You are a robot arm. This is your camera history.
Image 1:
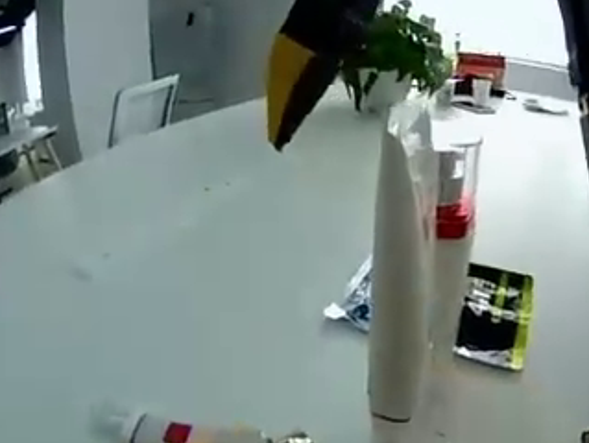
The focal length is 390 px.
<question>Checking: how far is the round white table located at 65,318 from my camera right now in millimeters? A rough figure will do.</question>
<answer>I'd say 342 mm.</answer>
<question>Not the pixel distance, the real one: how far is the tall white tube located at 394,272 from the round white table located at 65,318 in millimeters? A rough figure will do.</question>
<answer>~355 mm</answer>
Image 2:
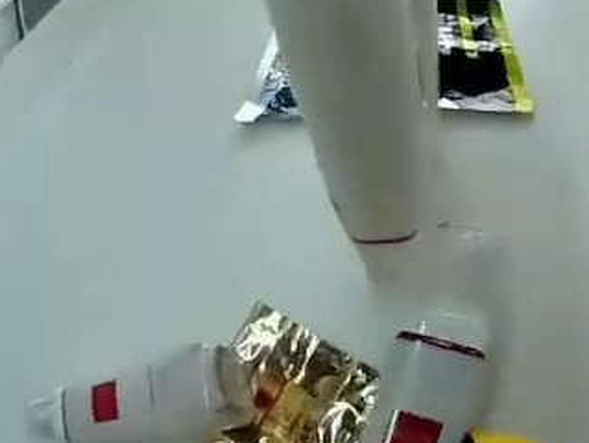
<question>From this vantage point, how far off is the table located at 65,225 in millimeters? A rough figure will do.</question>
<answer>232 mm or so.</answer>
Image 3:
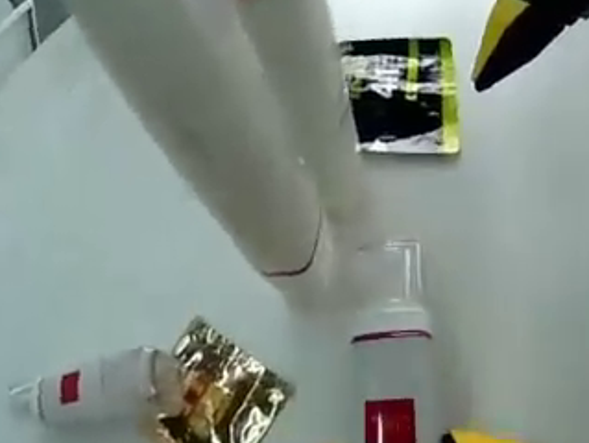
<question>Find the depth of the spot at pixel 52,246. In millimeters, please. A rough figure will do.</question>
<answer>I'd say 263 mm.</answer>
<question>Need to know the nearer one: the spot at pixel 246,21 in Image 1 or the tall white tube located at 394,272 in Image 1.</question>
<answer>The tall white tube located at 394,272 in Image 1.</answer>
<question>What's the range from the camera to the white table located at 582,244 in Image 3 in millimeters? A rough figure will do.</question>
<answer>Roughly 144 mm from the viewpoint.</answer>
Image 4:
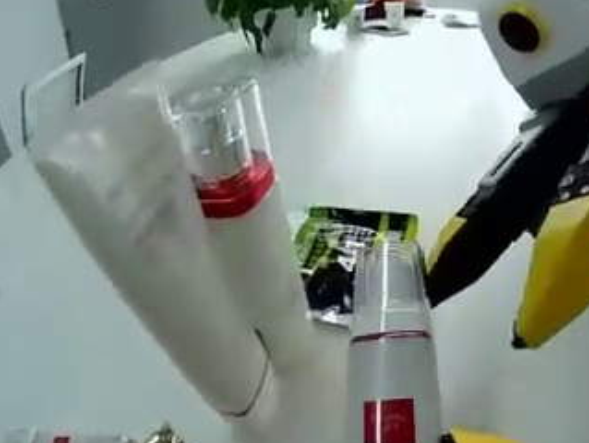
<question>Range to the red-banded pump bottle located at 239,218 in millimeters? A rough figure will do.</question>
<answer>About 161 mm.</answer>
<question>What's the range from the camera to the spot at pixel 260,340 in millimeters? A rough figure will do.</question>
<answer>Approximately 199 mm.</answer>
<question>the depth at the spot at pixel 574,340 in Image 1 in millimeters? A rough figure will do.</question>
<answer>Depth: 236 mm.</answer>
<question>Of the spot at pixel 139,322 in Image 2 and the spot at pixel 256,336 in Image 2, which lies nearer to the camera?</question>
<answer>Closer: the spot at pixel 256,336 in Image 2</answer>
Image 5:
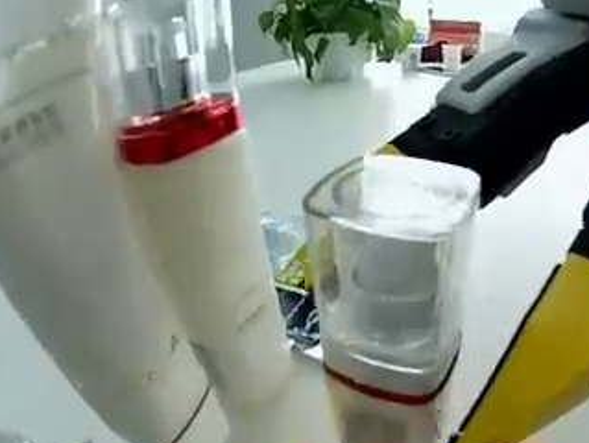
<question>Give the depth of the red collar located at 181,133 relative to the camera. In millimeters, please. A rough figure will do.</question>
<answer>About 106 mm from the camera.</answer>
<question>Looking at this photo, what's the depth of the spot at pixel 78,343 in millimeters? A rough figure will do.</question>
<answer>Approximately 89 mm.</answer>
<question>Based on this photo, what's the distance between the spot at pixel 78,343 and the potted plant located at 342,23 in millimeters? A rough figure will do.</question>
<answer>900 mm or so.</answer>
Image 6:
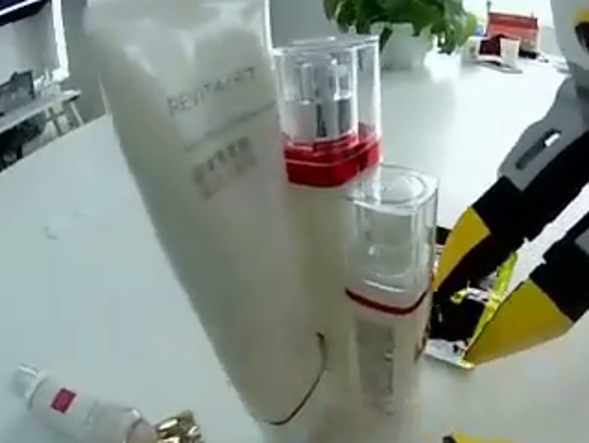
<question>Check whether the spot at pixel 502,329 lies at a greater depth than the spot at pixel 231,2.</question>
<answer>Yes.</answer>
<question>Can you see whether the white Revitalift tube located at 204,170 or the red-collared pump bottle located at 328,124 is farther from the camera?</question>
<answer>I'd go with the red-collared pump bottle.</answer>
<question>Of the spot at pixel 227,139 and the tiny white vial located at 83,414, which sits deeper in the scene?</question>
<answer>I'd go with the tiny white vial located at 83,414.</answer>
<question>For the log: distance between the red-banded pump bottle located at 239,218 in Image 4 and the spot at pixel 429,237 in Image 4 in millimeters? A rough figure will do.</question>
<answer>Straight line: 193 mm.</answer>
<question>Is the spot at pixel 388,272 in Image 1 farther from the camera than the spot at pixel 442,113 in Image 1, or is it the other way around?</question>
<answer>Farther: the spot at pixel 442,113 in Image 1</answer>
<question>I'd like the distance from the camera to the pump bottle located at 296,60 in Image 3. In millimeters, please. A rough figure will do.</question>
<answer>That's 121 mm.</answer>
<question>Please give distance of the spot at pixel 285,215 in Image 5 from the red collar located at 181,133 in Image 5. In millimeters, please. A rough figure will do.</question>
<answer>Roughly 219 mm in a straight line.</answer>
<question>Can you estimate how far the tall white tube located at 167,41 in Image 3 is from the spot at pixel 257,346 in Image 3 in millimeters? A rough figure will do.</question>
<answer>It's about 134 mm.</answer>
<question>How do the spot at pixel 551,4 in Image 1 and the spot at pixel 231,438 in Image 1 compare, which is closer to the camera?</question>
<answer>The spot at pixel 231,438 in Image 1 is nearer.</answer>
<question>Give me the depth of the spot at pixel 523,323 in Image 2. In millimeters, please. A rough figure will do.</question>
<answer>It's 119 mm away.</answer>
